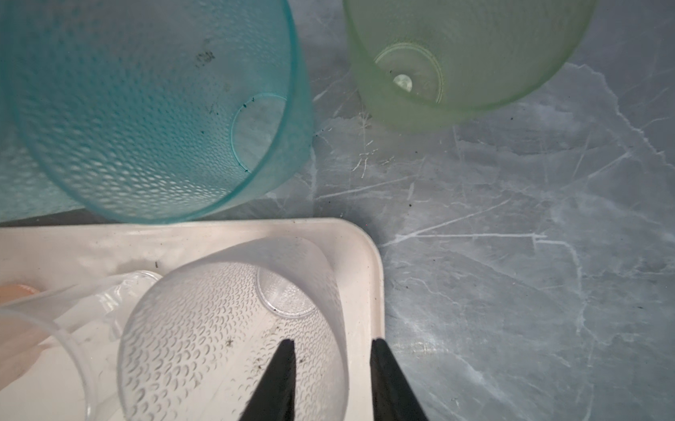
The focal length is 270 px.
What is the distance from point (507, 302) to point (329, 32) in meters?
0.209

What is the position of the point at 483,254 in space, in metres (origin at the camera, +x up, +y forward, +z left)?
(-0.027, 0.184, -0.099)

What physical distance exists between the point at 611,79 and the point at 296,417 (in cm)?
25.5

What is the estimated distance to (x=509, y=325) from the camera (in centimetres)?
18.8

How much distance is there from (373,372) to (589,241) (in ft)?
0.601

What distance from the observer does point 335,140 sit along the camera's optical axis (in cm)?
18.1

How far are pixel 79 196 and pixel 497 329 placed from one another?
0.228m

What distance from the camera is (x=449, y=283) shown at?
18.7 centimetres

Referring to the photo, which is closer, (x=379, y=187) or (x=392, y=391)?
(x=392, y=391)

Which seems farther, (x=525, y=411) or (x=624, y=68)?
(x=525, y=411)

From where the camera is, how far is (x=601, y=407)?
0.626 feet

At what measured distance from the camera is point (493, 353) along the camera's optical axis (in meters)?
0.190

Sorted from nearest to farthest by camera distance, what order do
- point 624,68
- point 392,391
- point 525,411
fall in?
point 392,391
point 624,68
point 525,411

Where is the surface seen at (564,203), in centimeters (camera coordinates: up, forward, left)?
(0.5, 17.9, -15.1)

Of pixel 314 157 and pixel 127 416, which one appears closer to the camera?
pixel 127 416

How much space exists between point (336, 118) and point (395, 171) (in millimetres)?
52

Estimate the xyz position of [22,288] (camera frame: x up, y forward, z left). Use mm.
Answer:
(-50, 189, 219)

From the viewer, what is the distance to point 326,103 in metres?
0.179

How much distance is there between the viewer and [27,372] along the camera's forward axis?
15.1 cm

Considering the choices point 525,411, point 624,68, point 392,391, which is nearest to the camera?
point 392,391

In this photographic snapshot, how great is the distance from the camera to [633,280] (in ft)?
0.597

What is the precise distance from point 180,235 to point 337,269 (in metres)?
0.110

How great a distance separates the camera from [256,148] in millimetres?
182
